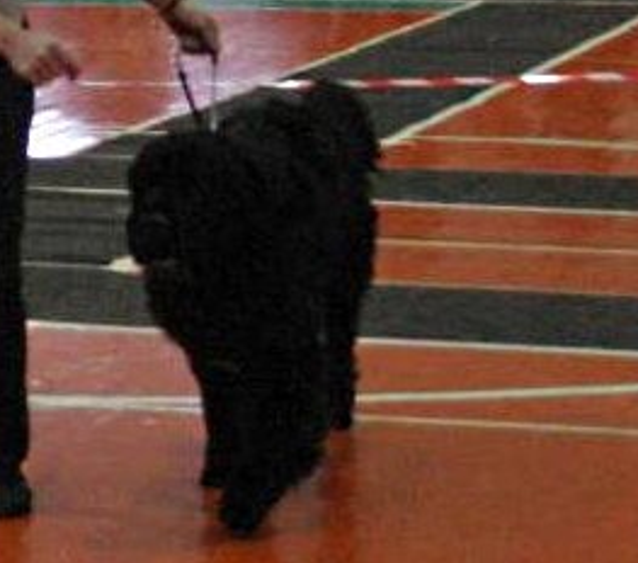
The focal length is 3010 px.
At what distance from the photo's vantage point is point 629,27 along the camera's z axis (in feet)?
49.9

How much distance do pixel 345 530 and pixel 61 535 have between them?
0.56 meters

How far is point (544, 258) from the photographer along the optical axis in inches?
351

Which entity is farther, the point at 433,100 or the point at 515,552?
the point at 433,100

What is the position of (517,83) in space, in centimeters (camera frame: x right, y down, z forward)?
(85, -85, 1295)

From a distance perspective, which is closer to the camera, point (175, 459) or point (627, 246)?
point (175, 459)

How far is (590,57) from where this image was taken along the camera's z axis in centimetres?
1393

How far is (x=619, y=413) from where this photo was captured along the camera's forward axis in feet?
22.7

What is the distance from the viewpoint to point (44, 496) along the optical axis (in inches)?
247

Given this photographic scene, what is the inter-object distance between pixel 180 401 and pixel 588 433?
0.98 m

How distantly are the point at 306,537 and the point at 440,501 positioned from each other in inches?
15.2

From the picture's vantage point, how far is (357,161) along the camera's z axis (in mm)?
6407

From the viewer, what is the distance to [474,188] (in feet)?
33.5

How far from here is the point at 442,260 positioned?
8906mm

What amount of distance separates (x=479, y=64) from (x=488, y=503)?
7701mm

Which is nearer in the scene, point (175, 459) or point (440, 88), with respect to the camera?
point (175, 459)

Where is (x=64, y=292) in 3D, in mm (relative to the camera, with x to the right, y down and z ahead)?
(-708, 31, 8354)

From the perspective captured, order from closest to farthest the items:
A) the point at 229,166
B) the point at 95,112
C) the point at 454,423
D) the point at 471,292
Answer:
the point at 229,166, the point at 454,423, the point at 471,292, the point at 95,112

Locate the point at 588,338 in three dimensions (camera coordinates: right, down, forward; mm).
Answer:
(690, 146, 7752)

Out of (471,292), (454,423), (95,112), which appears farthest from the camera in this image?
(95,112)

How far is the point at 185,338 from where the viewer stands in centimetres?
582

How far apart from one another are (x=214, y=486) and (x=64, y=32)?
362 inches

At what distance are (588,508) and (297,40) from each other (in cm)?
879
